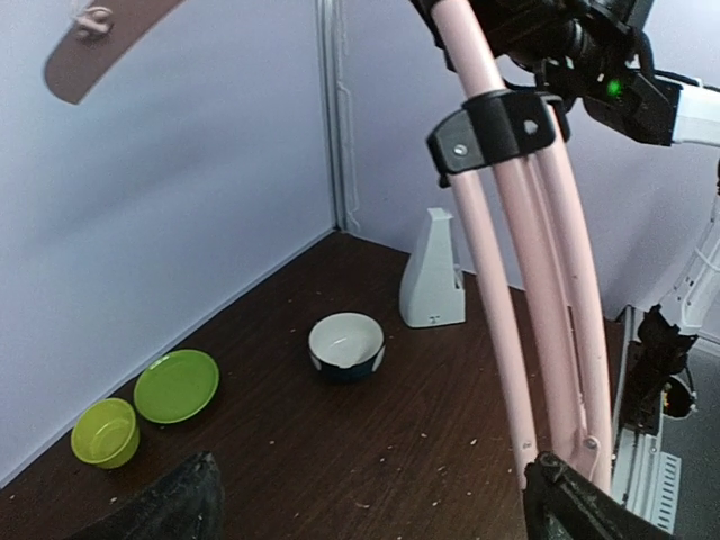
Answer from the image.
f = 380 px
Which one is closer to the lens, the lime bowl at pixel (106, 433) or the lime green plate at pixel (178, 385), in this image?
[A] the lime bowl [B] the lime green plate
A
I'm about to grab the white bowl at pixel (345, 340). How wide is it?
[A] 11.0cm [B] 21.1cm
A
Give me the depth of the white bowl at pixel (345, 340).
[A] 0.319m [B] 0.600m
B
